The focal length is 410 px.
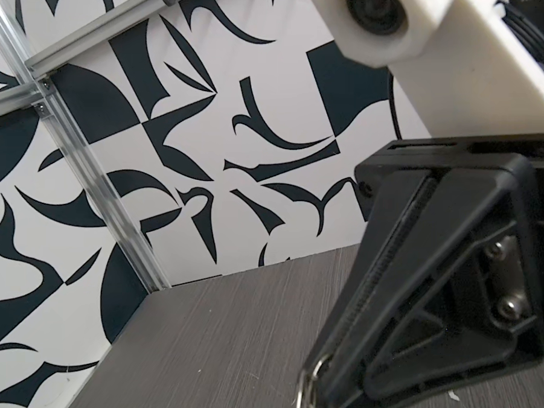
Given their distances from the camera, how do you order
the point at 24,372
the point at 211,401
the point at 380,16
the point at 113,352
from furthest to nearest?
the point at 113,352 > the point at 24,372 > the point at 211,401 > the point at 380,16

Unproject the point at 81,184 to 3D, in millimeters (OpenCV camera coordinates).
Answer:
(-376, -37, 817)

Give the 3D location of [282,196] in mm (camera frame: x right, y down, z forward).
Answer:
(22, -14, 769)

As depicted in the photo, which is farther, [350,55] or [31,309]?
[31,309]

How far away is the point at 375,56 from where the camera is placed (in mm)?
123

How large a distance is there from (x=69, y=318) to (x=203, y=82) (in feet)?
1.48

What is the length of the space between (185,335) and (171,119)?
360 mm

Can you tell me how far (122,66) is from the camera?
0.73 m

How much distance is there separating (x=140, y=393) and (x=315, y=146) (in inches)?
18.00

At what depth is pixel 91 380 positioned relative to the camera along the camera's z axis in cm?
66.1

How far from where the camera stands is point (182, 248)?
34.62 inches

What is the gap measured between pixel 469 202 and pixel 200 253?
0.79 meters

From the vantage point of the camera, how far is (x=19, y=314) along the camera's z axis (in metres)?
0.64

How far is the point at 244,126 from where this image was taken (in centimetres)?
72.4

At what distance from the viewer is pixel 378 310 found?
114 mm

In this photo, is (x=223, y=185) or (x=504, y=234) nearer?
(x=504, y=234)

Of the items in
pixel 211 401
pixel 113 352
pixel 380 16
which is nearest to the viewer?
pixel 380 16

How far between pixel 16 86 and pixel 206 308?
501 mm

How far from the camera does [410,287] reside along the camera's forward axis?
11.4 centimetres

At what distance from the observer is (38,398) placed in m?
0.63

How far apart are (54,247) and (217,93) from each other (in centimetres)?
38.5

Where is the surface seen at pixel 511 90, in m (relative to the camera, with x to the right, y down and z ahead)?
(0.073, -0.032, 0.121)

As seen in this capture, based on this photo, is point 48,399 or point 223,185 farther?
point 223,185
